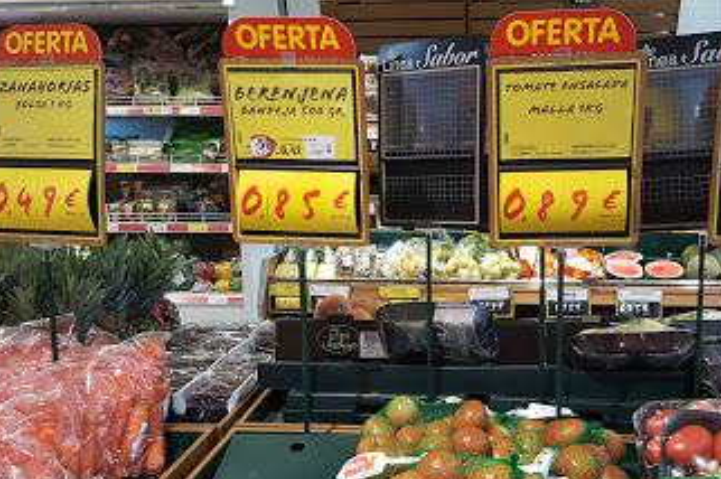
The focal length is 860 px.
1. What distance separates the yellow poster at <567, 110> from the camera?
I'd say 1.22 m.
